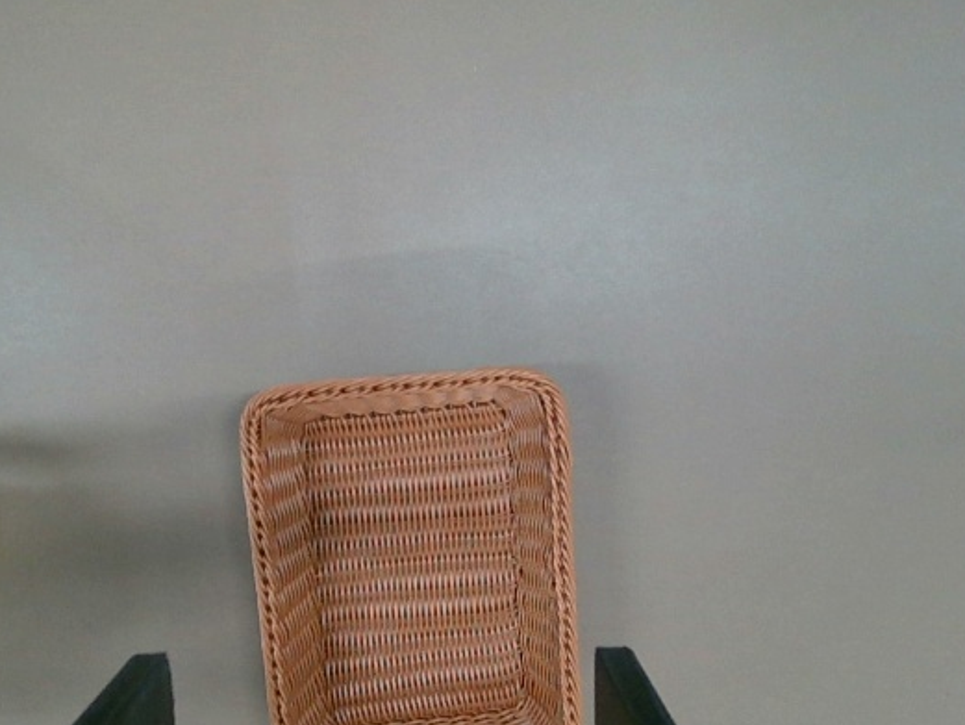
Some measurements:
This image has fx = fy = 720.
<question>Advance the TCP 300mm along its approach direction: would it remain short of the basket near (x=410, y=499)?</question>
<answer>yes</answer>
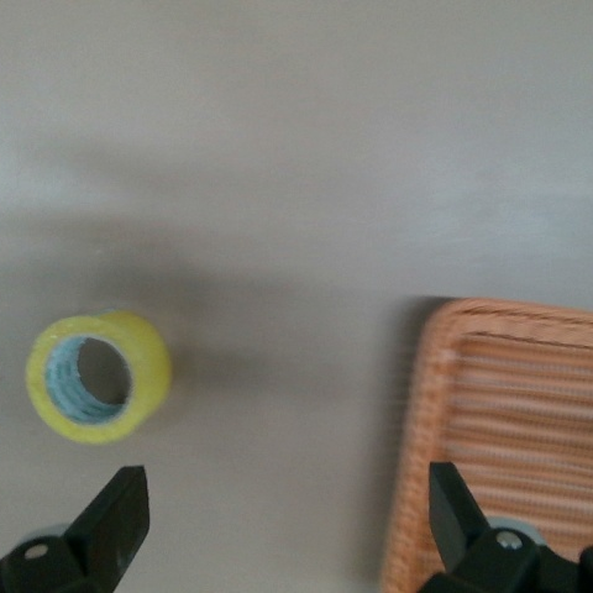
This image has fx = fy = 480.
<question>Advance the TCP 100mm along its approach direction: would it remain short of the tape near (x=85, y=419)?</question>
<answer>yes</answer>
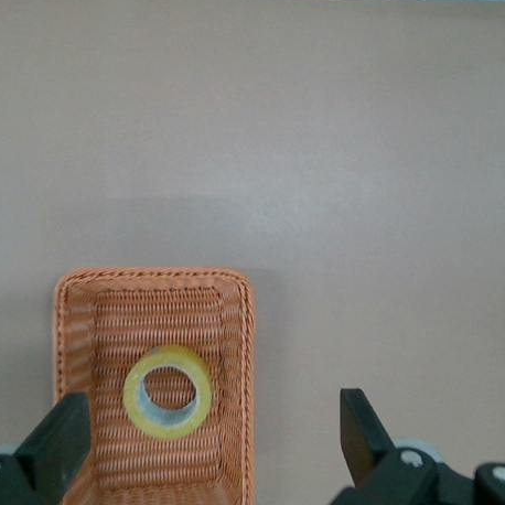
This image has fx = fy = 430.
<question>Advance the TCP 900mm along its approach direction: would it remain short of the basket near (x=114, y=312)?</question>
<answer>no</answer>
